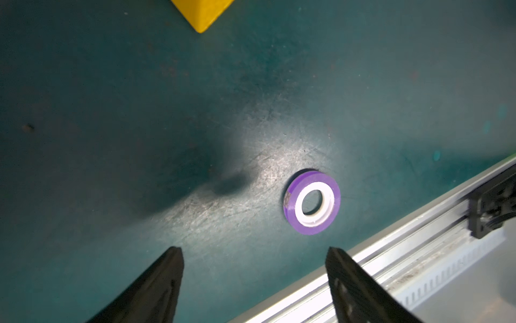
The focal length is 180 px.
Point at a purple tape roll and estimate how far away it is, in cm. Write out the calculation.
Position in the image: (309, 224)
Endpoints: (296, 230), (325, 174)
Span in the image = sqrt((325 - 296)^2 + (230 - 174)^2) = 63 px
True span ≈ 5.2 cm
Depth = focal length * true span / span in the image = 180 * 5.2 / 63 = 14.9 cm
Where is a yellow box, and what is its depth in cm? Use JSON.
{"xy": [201, 12], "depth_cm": 9.5}
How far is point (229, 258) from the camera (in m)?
0.150
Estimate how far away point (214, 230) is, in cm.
14.1
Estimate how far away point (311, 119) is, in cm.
14.6
